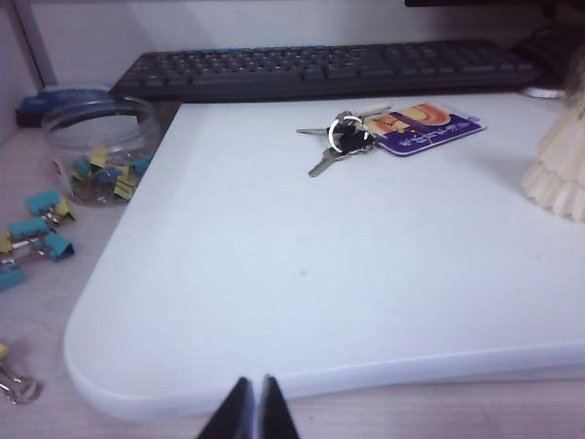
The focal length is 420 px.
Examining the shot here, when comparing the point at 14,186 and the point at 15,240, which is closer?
the point at 15,240

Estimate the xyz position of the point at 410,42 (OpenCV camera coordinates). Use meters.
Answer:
(0.147, -0.220, 0.522)

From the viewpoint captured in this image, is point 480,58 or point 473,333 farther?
point 480,58

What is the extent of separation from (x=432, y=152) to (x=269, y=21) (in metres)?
0.303

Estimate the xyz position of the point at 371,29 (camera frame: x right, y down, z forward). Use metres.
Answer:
(0.101, -0.242, 0.535)

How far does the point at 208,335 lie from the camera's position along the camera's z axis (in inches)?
8.17

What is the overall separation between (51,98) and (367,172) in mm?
438

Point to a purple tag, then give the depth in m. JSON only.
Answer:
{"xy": [415, 135], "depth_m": 0.365}

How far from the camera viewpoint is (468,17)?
20.63 inches

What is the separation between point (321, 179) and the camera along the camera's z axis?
1.050 ft

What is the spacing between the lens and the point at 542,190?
28.2cm

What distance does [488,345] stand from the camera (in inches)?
7.81

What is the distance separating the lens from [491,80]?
0.434 meters

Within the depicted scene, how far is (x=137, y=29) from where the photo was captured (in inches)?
21.31

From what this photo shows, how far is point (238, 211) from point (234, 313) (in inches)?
3.57

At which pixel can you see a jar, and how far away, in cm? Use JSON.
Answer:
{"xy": [100, 147], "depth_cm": 37.5}

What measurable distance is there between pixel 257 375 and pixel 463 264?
0.134 m

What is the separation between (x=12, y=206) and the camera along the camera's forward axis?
0.397 metres
